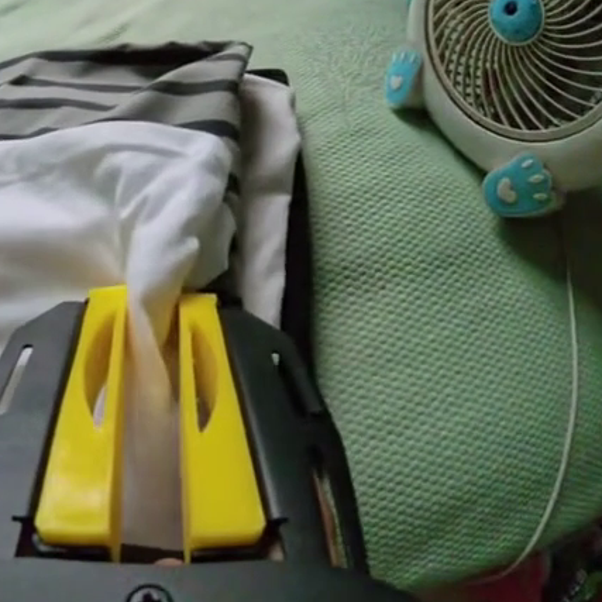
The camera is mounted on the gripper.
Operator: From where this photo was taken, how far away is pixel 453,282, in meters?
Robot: around 0.339 meters
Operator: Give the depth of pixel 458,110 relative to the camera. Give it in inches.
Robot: around 14.8 inches
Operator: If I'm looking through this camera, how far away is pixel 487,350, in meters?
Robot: around 0.318 meters
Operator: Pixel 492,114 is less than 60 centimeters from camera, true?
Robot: yes
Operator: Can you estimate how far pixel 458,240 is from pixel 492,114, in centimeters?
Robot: around 13.3 centimeters
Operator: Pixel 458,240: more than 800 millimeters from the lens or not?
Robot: no
